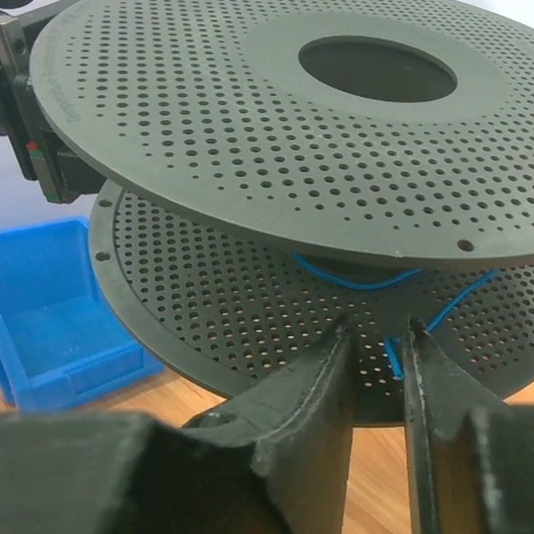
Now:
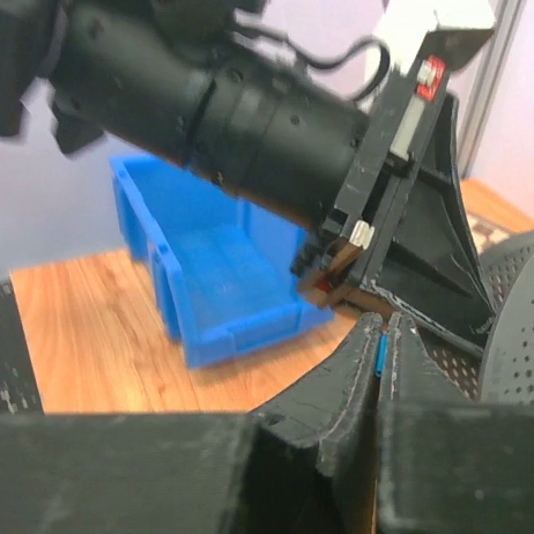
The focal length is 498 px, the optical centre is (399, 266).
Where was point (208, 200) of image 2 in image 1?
[49, 273]
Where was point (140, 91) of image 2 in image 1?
out of view
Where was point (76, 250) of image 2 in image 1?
out of view
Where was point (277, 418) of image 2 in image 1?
on the gripper
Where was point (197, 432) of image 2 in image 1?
on the gripper
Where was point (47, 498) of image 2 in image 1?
on the gripper
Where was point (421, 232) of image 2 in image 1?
hidden
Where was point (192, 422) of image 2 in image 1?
on the gripper
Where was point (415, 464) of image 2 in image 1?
on the gripper
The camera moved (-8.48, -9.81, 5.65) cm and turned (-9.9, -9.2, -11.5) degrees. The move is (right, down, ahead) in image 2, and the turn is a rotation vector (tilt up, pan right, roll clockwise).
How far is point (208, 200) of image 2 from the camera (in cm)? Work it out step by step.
In image 1: (49, 273)
Lens distortion: small
Corrected for the turn = (49, 273) rotated by (9.9, 9.2, 11.5) degrees = (164, 132)
Parallax in y = 132 - 200 = -68 px
Pixels from centre = 132 - 266 = -134 px
Depth = (focal length * move down - pixels from centre * move ahead) / parallax = (498 * (-9.81) - (-134) * 5.65) / (-68) = (-4885.38 - (-757.1)) / (-68) = -4128.28 / (-68) = 60.7 cm
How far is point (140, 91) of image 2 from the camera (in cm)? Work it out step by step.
In image 1: out of view, so can't triangulate
Depth by eye ~ 17.1 cm
